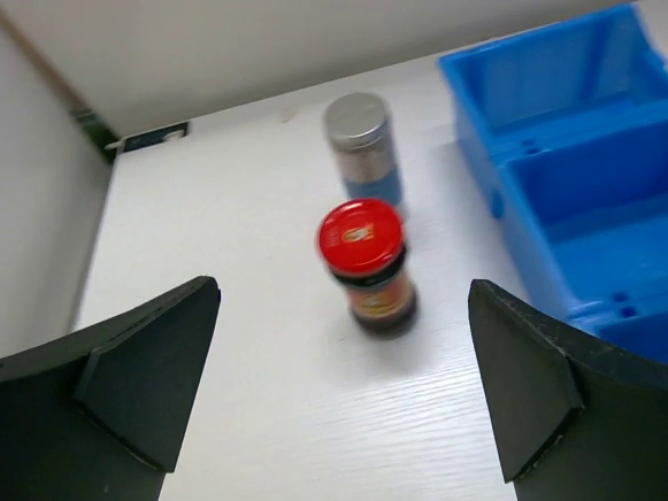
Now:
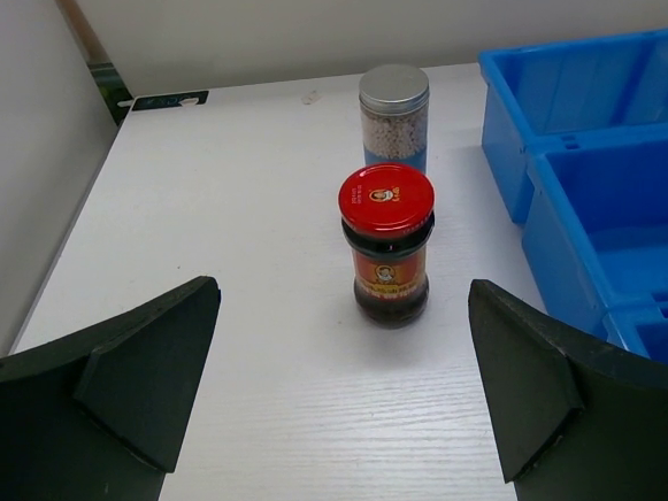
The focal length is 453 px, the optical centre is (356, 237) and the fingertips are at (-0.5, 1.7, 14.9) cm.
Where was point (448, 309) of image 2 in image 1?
[441, 314]
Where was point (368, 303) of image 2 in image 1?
[364, 321]
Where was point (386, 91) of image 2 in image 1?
[350, 126]
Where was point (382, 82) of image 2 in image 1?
[345, 117]
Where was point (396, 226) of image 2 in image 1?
[372, 262]
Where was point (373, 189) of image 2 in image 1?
[346, 229]
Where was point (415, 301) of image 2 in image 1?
[406, 314]
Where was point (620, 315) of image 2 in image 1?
[581, 321]
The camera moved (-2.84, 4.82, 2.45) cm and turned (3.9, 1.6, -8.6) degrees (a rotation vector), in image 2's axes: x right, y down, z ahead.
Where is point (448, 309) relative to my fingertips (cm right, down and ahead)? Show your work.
In image 1: (441, 314)
Lens distortion: small
Corrected for the turn = (441, 314) rotated by (-3.9, -1.6, 8.6) degrees = (414, 357)
Parallax in y = 357 - 309 = 48 px
Pixels from centre = 357 - 237 = 120 px
Depth = (focal length * move down - pixels from centre * move ahead) / parallax = (453 * 4.82 - 120 * 2.45) / 48 = (2183.46 - 294) / 48 = 1889.46 / 48 = 39.4 cm
Right of the camera = (x - centre x) * depth / focal length = (448 - 356) * 39.4 / 453 = 8.0 cm
Down from the camera = (y - centre y) * depth / focal length = (309 - 237) * 39.4 / 453 = 6.3 cm
Offset = (right, down, depth) - fingertips = (8.0, 6.3, 39.4) - (-0.5, 1.7, 14.9) = (8.5, 4.6, 24.5) cm
Would closing now pinch that exact spot? no
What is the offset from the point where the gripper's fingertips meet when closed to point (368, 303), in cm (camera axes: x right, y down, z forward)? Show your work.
In image 1: (364, 321)
Lens distortion: small
Corrected for the turn = (364, 321) rotated by (-3.9, -1.6, 8.6) degrees = (336, 353)
Parallax in y = 353 - 303 = 50 px
Pixels from centre = 353 - 237 = 116 px
Depth = (focal length * move down - pixels from centre * move ahead) / parallax = (453 * 4.82 - 116 * 2.45) / 50 = (2183.46 - 284.2) / 50 = 1899.26 / 50 = 38.0 cm
Right of the camera = (x - centre x) * depth / focal length = (368 - 356) * 38.0 / 453 = 1.0 cm
Down from the camera = (y - centre y) * depth / focal length = (303 - 237) * 38.0 / 453 = 5.5 cm
Offset = (right, down, depth) - fingertips = (1.0, 5.5, 38.0) - (-0.5, 1.7, 14.9) = (1.5, 3.8, 23.1) cm
Would closing now pinch that exact spot? no
